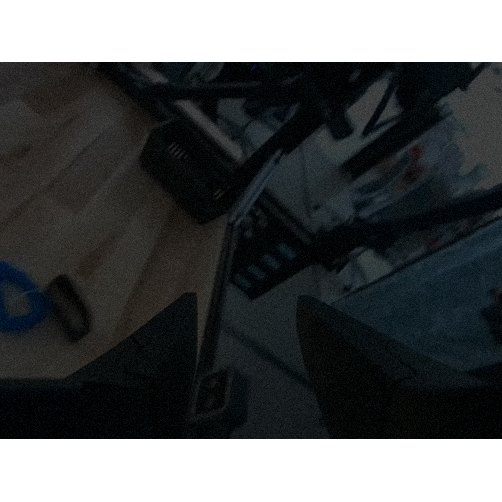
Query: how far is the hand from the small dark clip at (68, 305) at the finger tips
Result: about 215mm
